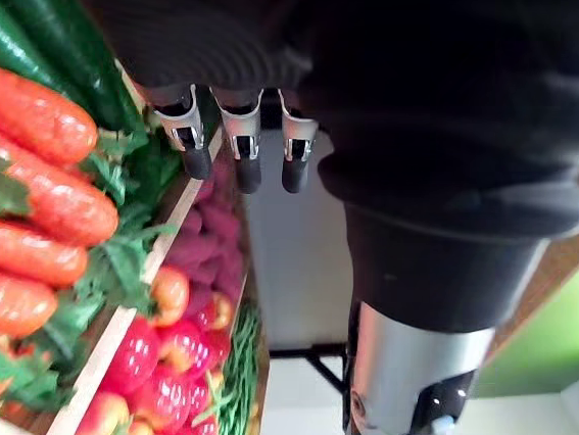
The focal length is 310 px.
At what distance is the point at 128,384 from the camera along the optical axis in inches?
12.77

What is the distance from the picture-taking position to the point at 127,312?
0.280 metres

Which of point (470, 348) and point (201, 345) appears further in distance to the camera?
point (201, 345)

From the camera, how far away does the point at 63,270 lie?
22.0 centimetres

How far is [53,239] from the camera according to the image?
0.709ft

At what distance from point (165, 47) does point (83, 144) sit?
0.632 ft

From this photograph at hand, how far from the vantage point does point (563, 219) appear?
2.35 inches

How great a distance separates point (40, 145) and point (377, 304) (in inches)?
8.68

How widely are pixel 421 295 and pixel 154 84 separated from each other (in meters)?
0.089

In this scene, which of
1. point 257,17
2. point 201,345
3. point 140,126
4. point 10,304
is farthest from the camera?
point 201,345

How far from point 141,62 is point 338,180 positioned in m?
0.052

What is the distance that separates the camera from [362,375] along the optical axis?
0.128 metres

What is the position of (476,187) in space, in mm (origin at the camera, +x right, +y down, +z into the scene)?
(38, -6, 60)

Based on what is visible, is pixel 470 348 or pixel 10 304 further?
pixel 10 304

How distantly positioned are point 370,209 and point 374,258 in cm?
1.8

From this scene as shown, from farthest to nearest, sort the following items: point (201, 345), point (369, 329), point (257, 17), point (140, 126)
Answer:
point (201, 345), point (140, 126), point (369, 329), point (257, 17)

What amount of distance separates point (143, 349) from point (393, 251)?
0.334 metres

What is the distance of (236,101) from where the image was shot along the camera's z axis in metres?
0.129

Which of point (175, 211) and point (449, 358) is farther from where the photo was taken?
point (175, 211)

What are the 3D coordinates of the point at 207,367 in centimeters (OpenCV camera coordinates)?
(-12.7, 23.5, 48.4)

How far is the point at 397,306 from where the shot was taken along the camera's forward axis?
3.47 inches

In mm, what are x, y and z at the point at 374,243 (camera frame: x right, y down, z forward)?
(23, 7, 80)

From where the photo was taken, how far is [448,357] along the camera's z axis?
9.8 centimetres
